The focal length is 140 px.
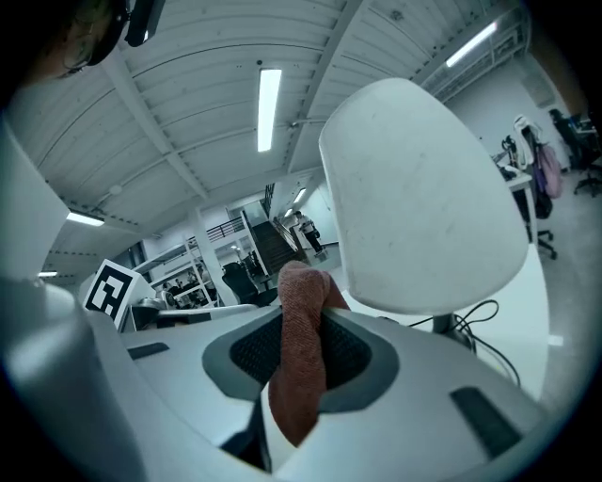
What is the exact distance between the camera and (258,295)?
7.396 ft

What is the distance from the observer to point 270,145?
1829mm

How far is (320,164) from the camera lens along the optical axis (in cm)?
385.2

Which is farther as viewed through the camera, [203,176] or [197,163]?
[203,176]

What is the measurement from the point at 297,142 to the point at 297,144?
53mm

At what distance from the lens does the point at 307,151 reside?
303.3 cm

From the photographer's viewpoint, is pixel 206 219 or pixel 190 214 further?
pixel 206 219

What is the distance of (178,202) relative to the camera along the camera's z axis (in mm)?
2526

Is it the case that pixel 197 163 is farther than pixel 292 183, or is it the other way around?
pixel 292 183

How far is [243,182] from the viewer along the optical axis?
120.93 inches

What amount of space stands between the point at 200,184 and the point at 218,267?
1749 millimetres

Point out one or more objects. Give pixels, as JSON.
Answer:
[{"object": "cord", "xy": [478, 317]}]

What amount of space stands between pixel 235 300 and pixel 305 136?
3683 mm

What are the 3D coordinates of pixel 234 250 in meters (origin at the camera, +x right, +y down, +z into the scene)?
(-3.090, 0.577, 6.075)

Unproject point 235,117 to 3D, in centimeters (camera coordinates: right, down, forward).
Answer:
(-91.2, -164.8, 147.7)

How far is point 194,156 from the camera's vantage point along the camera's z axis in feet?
5.689

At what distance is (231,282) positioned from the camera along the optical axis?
1995 millimetres

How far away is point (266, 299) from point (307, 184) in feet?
12.474
